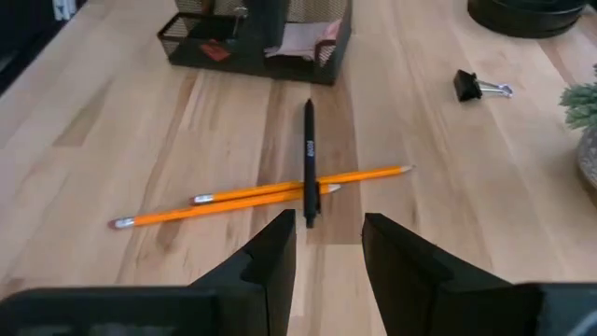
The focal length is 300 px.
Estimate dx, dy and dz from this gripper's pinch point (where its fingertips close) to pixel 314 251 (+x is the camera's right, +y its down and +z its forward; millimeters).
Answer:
(-3, 43, 113)

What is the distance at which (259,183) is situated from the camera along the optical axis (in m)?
0.26

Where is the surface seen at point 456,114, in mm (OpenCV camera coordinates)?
(149, -53, 294)

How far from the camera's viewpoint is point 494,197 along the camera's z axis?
0.788 ft

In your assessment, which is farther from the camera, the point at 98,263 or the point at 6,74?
the point at 6,74

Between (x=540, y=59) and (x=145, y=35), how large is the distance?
0.49 metres

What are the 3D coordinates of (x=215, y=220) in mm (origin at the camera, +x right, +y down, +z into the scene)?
(-72, 42, 241)

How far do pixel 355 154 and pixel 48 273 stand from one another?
10.16 inches

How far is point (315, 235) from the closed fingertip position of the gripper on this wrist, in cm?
12.5

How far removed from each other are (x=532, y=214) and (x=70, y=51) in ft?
1.79

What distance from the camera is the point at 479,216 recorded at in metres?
0.23

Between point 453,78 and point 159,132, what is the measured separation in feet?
1.02

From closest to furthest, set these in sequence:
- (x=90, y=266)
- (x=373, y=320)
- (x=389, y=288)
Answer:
1. (x=389, y=288)
2. (x=373, y=320)
3. (x=90, y=266)

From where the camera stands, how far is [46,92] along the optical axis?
1.136 feet

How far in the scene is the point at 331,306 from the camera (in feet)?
0.66

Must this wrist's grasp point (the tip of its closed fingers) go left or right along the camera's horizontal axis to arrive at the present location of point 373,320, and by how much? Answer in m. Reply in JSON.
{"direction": "right", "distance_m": 0.034}

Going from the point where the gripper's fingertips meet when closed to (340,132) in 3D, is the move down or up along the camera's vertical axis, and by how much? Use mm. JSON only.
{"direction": "up", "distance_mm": 53}

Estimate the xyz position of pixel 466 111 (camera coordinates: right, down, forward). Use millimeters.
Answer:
(160, -56, 296)

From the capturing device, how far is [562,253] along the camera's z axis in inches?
8.36

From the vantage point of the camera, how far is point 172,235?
0.774ft

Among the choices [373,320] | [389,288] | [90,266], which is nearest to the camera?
[389,288]

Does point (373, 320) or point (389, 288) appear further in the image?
point (373, 320)

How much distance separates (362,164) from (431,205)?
6.5cm

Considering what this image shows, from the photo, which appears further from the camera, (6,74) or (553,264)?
(6,74)

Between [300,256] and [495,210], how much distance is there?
0.15m

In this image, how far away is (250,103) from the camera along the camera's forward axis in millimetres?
318

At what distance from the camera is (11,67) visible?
1.238ft
